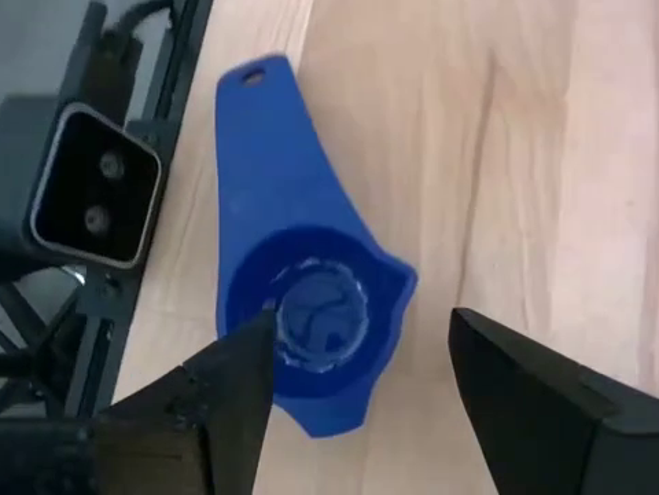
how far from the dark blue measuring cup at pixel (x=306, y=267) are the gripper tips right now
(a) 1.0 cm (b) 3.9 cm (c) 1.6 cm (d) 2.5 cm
(b) 3.9 cm
